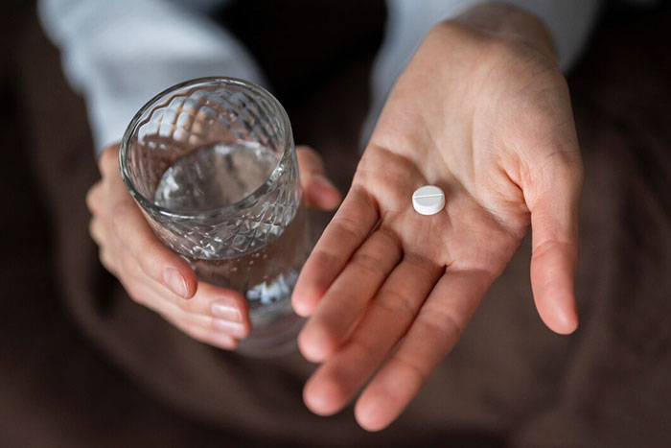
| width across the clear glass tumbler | 6.6 cm |
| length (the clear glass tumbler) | 12.0 cm |
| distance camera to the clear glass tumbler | 41.4 cm |
